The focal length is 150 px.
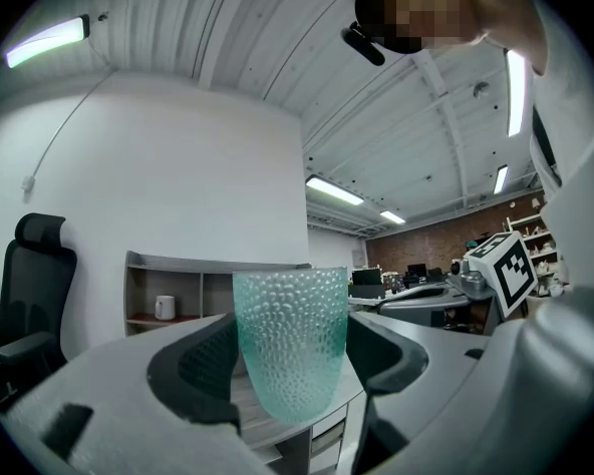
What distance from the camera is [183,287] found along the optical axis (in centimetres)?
57.4

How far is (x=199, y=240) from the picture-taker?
673 millimetres

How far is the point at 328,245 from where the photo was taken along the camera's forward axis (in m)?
4.657

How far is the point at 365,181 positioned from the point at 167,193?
2.960 meters

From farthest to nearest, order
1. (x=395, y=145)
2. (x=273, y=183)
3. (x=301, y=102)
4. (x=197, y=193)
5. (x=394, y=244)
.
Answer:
1. (x=394, y=244)
2. (x=395, y=145)
3. (x=301, y=102)
4. (x=273, y=183)
5. (x=197, y=193)

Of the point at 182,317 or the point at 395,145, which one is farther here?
the point at 395,145

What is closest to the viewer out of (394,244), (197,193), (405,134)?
(197,193)

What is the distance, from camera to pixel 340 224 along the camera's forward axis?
472.7 centimetres

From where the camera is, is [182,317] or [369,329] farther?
[182,317]

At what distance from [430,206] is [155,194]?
5327mm

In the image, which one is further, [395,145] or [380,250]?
[380,250]

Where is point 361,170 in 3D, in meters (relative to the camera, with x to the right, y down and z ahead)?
(1.105, -1.139, 2.367)

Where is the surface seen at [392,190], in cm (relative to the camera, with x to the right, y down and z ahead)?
(206.2, -100.8, 290.2)

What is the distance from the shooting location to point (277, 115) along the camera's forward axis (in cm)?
122.2

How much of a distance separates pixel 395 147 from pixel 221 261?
8.373 feet

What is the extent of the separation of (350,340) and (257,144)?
4.071 feet

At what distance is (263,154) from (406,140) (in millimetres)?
2023

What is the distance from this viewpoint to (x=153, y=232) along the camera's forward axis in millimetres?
549

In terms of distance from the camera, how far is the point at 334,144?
1.870 m

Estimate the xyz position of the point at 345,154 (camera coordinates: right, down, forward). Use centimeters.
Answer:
(72.5, -122.8, 204.3)

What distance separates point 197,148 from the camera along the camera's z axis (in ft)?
2.457

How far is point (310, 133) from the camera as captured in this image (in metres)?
1.696

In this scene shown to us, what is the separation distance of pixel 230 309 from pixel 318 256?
3.787 metres
